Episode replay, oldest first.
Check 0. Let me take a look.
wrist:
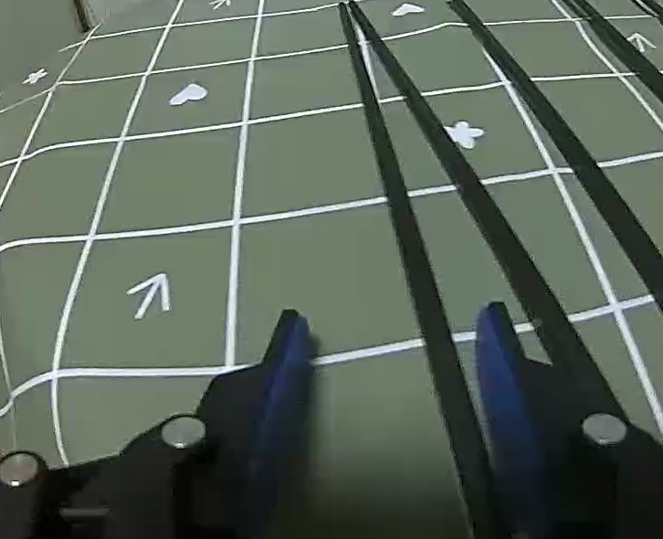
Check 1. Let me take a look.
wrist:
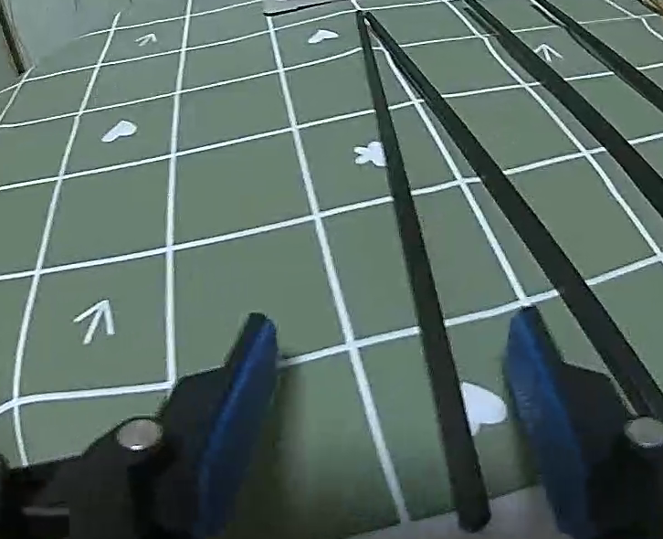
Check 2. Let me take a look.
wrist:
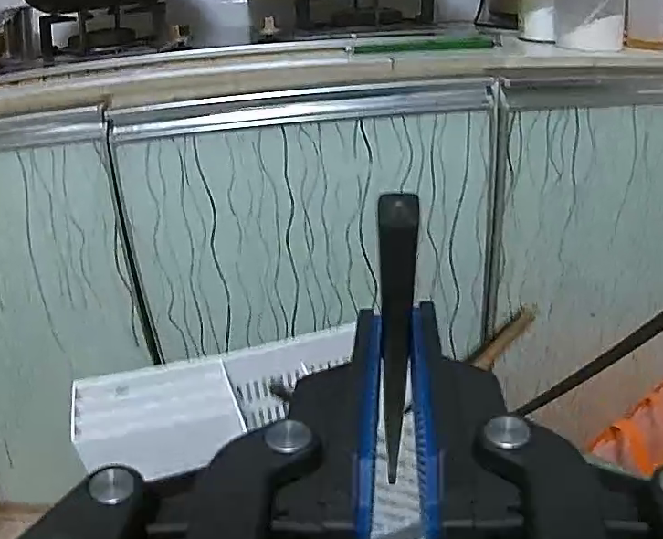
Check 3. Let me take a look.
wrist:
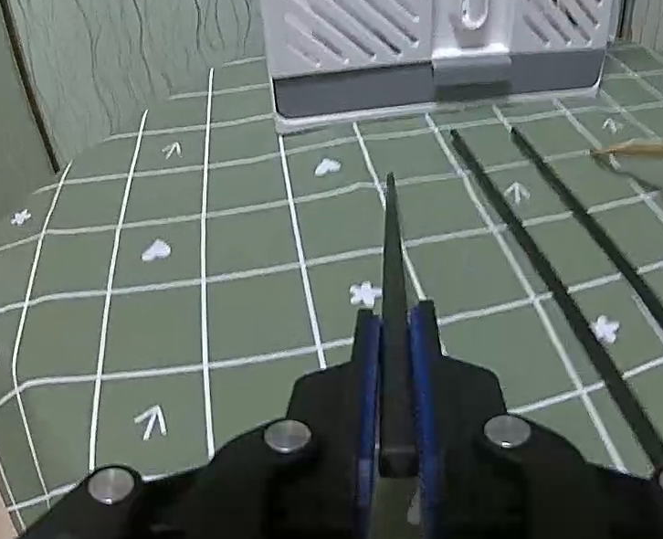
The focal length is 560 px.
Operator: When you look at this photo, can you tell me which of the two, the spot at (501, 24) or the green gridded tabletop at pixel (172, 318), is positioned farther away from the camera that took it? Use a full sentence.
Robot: Measured from the camera, the farther of the spot at (501, 24) and the green gridded tabletop at pixel (172, 318) is the spot at (501, 24).
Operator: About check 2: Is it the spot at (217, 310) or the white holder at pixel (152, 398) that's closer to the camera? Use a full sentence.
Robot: Measured from the camera, the closer of the spot at (217, 310) and the white holder at pixel (152, 398) is the white holder at pixel (152, 398).
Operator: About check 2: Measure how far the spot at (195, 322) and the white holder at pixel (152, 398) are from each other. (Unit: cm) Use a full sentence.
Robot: The 3D distance between the spot at (195, 322) and the white holder at pixel (152, 398) comes to 38 centimeters.
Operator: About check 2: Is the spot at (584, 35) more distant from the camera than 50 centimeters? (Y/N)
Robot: Y
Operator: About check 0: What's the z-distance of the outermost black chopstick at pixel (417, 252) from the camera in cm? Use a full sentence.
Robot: The outermost black chopstick at pixel (417, 252) sits 15 centimeters from the camera.
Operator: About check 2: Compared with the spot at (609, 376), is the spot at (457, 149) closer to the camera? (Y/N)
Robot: Y
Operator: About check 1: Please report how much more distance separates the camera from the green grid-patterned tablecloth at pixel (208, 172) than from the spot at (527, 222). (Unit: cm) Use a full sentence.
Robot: Compared with the spot at (527, 222), the green grid-patterned tablecloth at pixel (208, 172) is farther from the lens by 3 centimeters.
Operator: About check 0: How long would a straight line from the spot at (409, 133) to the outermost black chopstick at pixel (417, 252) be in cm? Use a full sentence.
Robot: The segment joining the spot at (409, 133) and the outermost black chopstick at pixel (417, 252) has a length of 5 centimeters.
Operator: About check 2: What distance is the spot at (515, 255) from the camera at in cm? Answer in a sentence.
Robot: The camera's distance to the spot at (515, 255) comes out to 70 centimeters.
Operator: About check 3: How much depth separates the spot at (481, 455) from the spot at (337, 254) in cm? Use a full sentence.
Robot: Behind the spot at (481, 455), at a greater camera distance, sits the spot at (337, 254), by 20 centimeters.
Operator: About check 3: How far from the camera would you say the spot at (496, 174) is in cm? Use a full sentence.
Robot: Along the camera's viewing axis, the spot at (496, 174) is 31 centimeters out.
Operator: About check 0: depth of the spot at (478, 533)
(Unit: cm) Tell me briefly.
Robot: The spot at (478, 533) is at a depth of 10 centimeters.
